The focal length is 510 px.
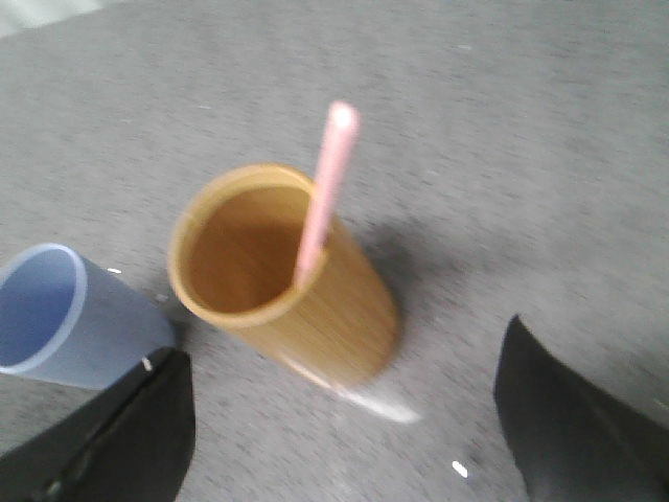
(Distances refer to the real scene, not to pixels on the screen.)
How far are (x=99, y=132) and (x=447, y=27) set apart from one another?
1.190 feet

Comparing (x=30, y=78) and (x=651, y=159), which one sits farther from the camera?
(x=30, y=78)

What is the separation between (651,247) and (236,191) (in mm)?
238

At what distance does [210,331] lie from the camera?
0.38m

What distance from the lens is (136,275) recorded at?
0.43 metres

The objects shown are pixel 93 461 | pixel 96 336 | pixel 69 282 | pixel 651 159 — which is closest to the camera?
pixel 93 461

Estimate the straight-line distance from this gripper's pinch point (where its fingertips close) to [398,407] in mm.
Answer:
207

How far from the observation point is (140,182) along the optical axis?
0.48m

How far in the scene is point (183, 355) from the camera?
11.0 centimetres

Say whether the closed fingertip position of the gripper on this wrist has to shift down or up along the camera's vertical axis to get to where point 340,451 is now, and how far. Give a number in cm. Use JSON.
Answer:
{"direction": "down", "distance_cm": 9.5}

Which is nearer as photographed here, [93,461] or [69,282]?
[93,461]

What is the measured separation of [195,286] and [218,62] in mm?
349

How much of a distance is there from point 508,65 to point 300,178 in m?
0.24

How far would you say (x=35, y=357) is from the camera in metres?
0.28

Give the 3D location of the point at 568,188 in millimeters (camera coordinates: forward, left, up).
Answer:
(334, -153, 32)

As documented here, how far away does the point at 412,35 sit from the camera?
1.474 feet

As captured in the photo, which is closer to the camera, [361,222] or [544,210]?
[544,210]

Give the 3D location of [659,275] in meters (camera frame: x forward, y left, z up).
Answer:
(0.292, -0.184, -0.021)

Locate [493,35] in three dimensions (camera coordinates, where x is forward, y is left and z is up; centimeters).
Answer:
(41.7, -13.1, 16.4)

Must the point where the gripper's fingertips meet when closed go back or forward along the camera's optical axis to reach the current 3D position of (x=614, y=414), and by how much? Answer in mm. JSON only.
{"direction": "back", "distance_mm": 36}

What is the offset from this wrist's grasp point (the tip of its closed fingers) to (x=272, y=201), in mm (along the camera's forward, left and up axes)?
(153, 34, 52)

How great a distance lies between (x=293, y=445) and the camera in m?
0.32

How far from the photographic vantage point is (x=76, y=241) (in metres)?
0.48

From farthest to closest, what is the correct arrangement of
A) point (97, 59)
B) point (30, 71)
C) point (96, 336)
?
point (30, 71)
point (97, 59)
point (96, 336)

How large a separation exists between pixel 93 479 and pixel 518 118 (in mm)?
364

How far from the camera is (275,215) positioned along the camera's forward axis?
281 millimetres

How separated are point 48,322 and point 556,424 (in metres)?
0.35
